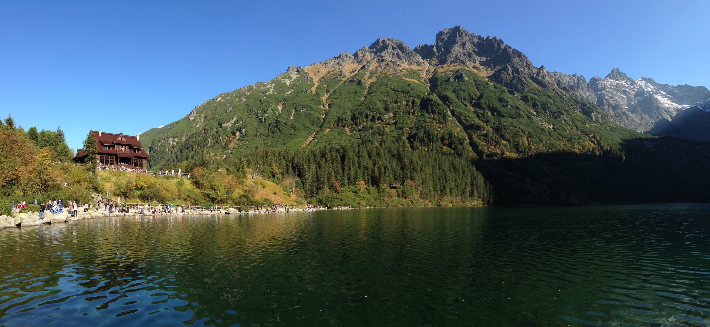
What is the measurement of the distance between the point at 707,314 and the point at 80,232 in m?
63.9

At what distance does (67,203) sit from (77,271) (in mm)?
61526

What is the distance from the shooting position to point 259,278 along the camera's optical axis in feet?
77.5

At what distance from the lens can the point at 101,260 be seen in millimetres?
28234

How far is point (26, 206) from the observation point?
57188 millimetres

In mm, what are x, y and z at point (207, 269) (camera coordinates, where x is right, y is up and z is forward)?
(-12231, -8771, 26391)

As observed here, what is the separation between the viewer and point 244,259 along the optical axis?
99.7 feet

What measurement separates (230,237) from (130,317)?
29.6 m

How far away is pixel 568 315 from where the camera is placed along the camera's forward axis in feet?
54.4

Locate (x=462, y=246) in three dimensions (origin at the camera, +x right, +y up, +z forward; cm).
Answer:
(1291, -990, 3819)

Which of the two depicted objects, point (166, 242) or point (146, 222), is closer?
point (166, 242)

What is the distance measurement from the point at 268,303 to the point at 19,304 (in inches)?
514

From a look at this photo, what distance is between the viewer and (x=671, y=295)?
19.9m

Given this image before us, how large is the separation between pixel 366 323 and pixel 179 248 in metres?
28.2

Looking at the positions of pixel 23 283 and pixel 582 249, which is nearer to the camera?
pixel 23 283

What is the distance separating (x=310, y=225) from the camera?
213ft

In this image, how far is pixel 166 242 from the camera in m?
39.0

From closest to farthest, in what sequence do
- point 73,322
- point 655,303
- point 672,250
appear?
point 73,322, point 655,303, point 672,250

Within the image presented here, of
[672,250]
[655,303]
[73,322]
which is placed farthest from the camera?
[672,250]

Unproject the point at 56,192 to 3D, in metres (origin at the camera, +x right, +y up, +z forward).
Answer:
(-63.15, -6.07, 67.50)

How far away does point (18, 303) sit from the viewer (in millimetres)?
17109

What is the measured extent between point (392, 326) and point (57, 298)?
1909 cm

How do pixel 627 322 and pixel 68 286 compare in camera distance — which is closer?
pixel 627 322
